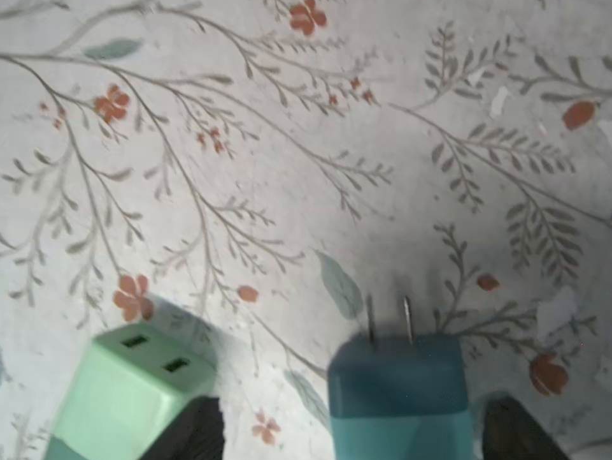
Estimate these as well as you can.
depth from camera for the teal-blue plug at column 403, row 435 approximately 0.123m
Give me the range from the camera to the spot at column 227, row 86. approximately 0.171m
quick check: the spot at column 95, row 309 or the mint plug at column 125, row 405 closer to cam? the mint plug at column 125, row 405
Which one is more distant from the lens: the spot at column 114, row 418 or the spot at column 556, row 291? the spot at column 114, row 418
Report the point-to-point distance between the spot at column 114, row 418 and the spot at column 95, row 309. approximately 0.050m
